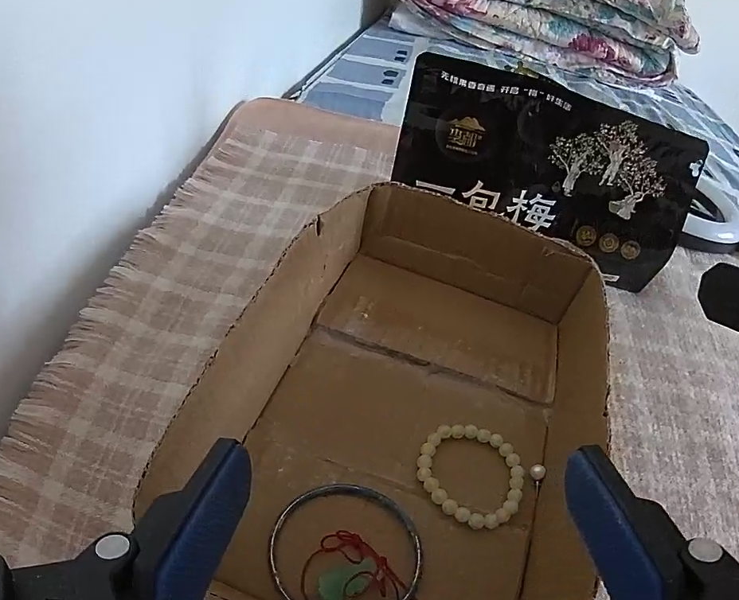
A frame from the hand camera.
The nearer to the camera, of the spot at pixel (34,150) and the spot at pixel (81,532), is the spot at pixel (81,532).
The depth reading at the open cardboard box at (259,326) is 23 cm.
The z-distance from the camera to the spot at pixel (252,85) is 53 cm.
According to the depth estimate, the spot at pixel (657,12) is 80 cm from the camera.
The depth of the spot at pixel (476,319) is 32 cm.
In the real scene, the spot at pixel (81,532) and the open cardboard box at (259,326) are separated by 14 cm, point to point.
